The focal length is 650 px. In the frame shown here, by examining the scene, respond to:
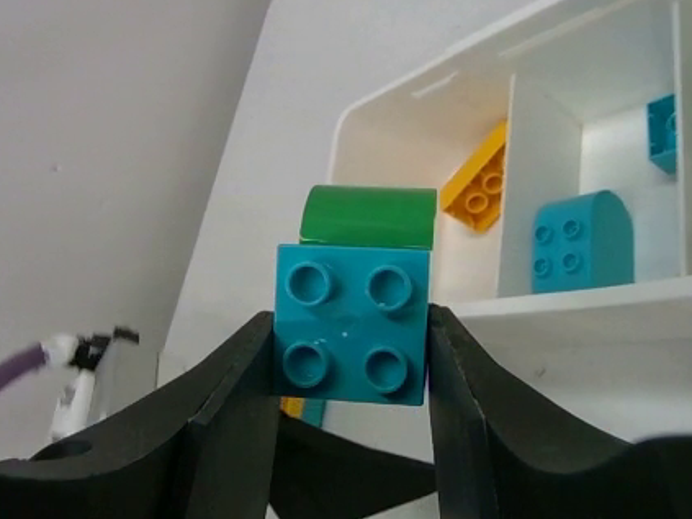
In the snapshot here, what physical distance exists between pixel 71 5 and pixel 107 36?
51 millimetres

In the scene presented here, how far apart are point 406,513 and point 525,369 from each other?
0.385 ft

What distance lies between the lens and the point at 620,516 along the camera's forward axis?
0.037 m

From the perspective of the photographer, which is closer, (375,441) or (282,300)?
(282,300)

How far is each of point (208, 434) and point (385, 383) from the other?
0.051m

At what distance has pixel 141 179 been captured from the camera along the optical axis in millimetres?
824

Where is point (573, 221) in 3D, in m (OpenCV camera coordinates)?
(0.105, -0.017, 0.292)

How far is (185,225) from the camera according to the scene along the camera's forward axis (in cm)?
85.8

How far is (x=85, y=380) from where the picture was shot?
189 mm

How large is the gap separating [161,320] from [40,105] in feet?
0.967

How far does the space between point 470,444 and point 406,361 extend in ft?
0.171

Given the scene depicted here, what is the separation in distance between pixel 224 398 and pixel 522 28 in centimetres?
25.4

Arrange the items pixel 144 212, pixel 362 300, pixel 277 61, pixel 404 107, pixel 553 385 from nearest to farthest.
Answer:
pixel 362 300
pixel 553 385
pixel 404 107
pixel 277 61
pixel 144 212

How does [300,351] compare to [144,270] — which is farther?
[144,270]

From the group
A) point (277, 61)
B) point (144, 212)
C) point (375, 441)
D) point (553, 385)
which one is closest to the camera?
point (553, 385)

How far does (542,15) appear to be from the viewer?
281 mm

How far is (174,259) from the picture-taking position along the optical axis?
0.852 meters

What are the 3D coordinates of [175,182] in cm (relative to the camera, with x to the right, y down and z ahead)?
(-22.0, -10.0, 84.8)

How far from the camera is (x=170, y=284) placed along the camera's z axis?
0.853 m

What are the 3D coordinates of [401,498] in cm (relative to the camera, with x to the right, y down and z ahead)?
(2.6, 11.1, 30.2)

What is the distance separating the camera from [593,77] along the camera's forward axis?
12.22 inches

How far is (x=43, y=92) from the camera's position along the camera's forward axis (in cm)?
75.6

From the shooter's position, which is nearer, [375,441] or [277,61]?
[375,441]
